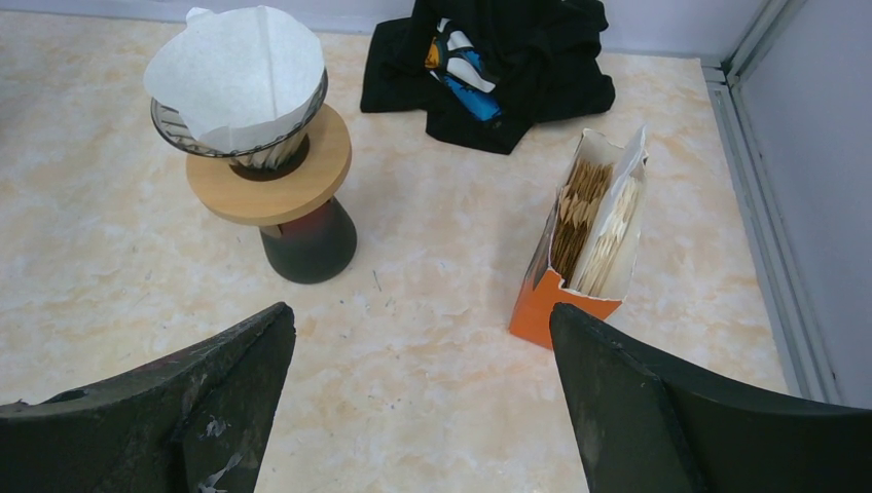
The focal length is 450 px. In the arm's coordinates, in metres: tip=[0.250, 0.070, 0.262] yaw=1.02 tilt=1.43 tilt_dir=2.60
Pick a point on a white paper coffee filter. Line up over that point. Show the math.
White paper coffee filter: pixel (234, 72)
Spot straight below the gripper: (432, 437)
Offset right in the image ≈ -0.133 m
Offset up in the image ≈ 0.200 m
Image right, in the arm's axes = (cos(yaw), sin(yaw)) = (cos(1.02), sin(1.02)) = (0.523, 0.852)
Image up, in the arm's axes = (-sin(yaw), cos(yaw)) = (-0.852, 0.523)
Move = offset right × image right + offset up × image up = -0.133 × (0.523, 0.852) + 0.200 × (-0.852, 0.523) = (-0.240, -0.009) m
Goal = tip + move = (0.250, 0.070) + (-0.240, -0.009) = (0.010, 0.061) m
Distance to move = √((-0.240)² + (-0.009)²) = 0.240 m
Lined up before the move (within 0.02 m)? 0.240 ≥ 0.02, so no
